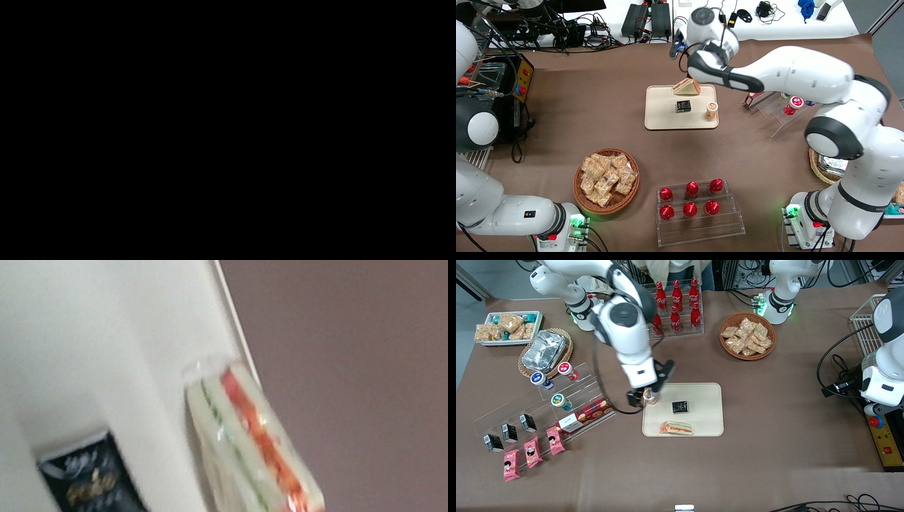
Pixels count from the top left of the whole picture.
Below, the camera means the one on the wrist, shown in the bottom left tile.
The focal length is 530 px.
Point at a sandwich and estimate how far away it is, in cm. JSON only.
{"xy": [253, 463], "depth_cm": 37.8}
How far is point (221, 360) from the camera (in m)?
0.406
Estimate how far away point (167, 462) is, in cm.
39.6
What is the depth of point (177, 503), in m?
0.399
